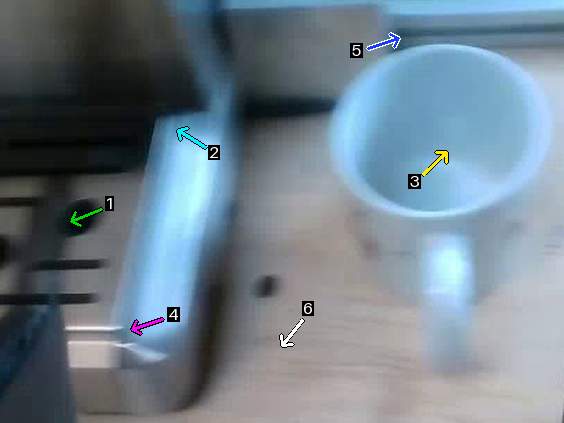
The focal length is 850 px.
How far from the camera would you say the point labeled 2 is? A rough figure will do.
403 mm.
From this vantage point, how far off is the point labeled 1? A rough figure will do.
391 mm.
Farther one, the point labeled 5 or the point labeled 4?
The point labeled 5.
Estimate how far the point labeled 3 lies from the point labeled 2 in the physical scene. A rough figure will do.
127 mm.
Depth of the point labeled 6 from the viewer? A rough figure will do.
402 mm.
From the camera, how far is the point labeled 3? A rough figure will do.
402 mm.
